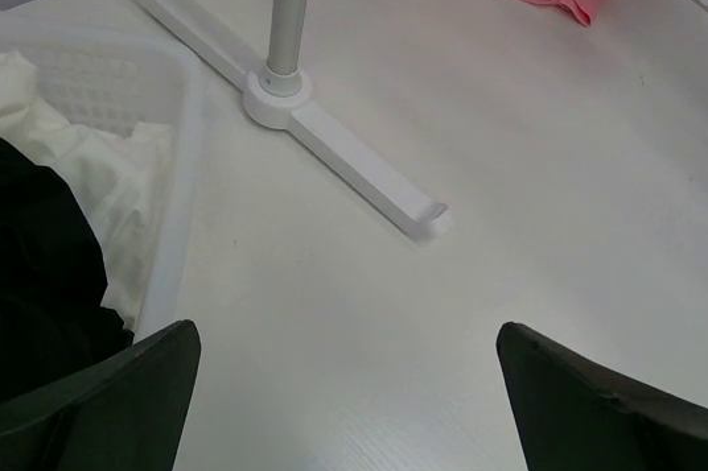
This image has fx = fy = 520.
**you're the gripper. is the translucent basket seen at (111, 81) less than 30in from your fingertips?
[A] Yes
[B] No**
[A]

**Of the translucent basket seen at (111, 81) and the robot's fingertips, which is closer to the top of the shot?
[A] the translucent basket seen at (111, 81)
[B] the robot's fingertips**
[A]

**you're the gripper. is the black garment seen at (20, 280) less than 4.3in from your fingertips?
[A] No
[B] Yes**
[A]

